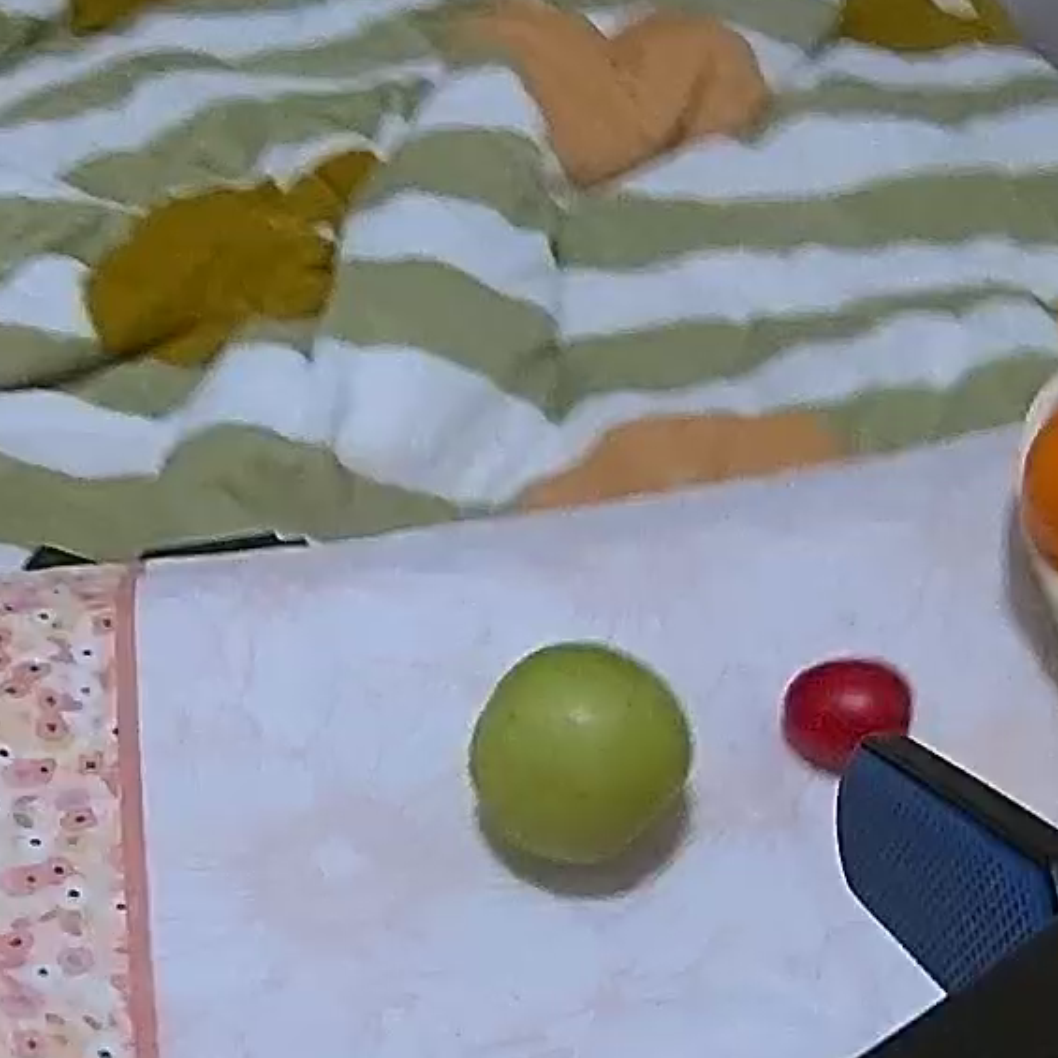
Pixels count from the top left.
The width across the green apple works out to 5 cm.
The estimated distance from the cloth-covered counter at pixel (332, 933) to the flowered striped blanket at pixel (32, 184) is 66 cm.
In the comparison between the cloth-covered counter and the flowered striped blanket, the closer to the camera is the cloth-covered counter.
